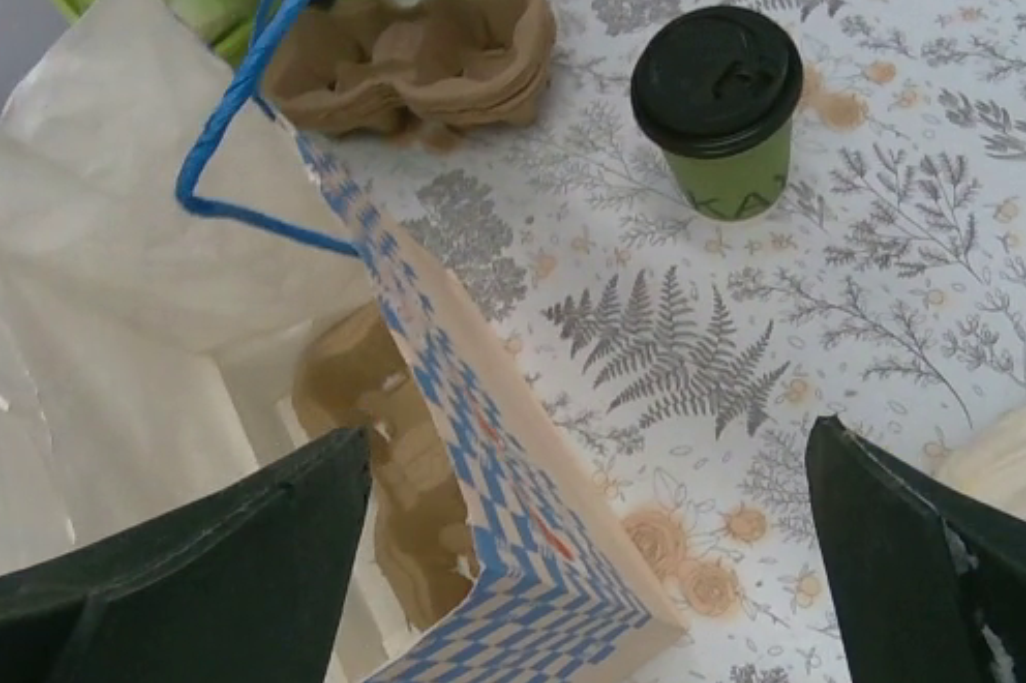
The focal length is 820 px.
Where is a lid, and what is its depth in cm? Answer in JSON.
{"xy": [716, 79], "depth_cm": 41.8}
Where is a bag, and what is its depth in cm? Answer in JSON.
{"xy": [121, 334], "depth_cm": 41.2}
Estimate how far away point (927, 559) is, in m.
0.10
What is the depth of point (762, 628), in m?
0.42
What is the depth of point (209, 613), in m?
0.09
